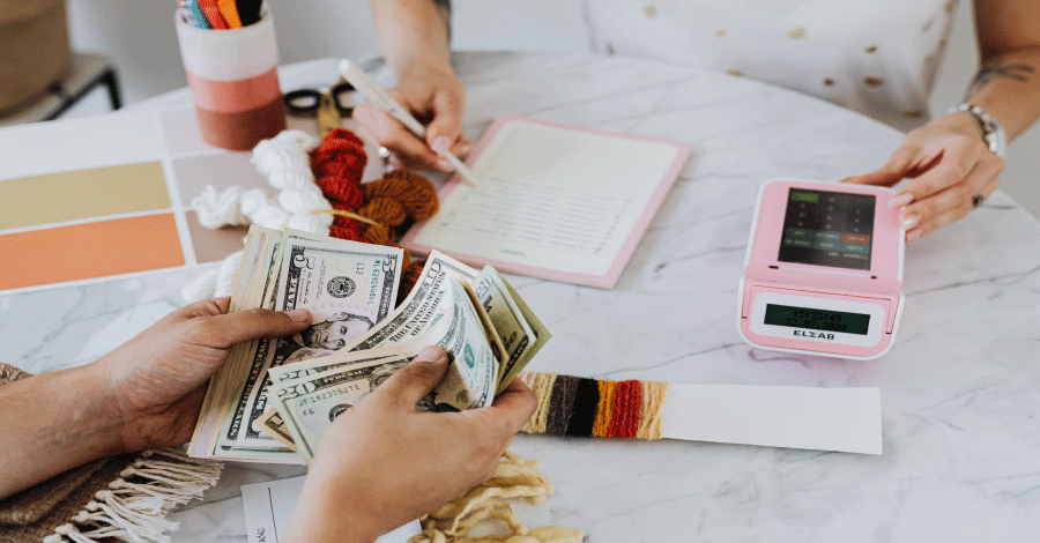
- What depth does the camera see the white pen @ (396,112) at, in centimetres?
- 77.5 cm
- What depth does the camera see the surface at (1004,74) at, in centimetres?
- 84.9 cm
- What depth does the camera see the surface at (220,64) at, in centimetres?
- 76.0 cm
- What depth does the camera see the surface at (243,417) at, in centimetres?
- 56.9 cm
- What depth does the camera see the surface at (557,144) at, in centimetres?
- 82.2 cm
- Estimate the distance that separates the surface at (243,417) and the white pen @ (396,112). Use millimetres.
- 289 mm
